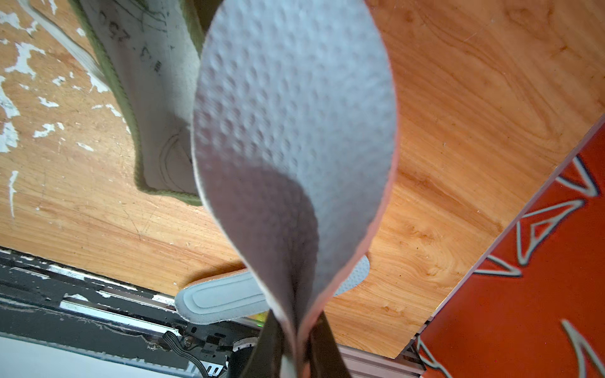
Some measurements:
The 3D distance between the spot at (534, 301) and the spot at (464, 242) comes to 11.6 cm.
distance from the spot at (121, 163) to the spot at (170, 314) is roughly 19.5 cm
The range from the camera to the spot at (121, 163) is 20.9 cm.
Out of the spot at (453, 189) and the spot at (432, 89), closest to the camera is the spot at (432, 89).
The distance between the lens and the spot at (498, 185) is 26.3 cm.
